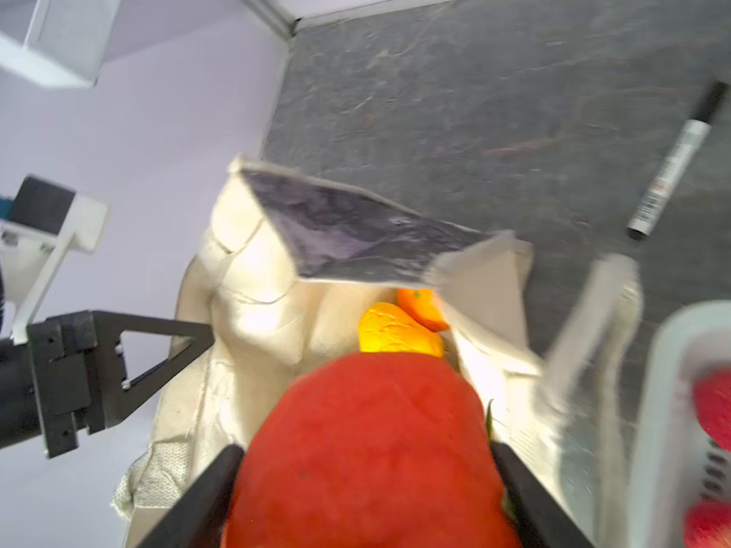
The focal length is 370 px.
Q: Give the depth of the surface at 250,496 relative to the camera. No need to be exact. Write numbers in words.
A: Eight centimetres.
Q: I need to know: is the red fruit at pixel 367,480 nearer the camera than the surface at 489,185 is?
A: Yes.
Q: What's the depth of the surface at 335,274 in this frame? No need to be exact. Write numbers in words.
A: Nineteen centimetres.
Q: Camera-wise, the surface at 533,217 or the surface at 275,193, which is closer?
A: The surface at 275,193.
Q: Is it more than 60 centimetres from the camera to the surface at 373,325?
A: No.
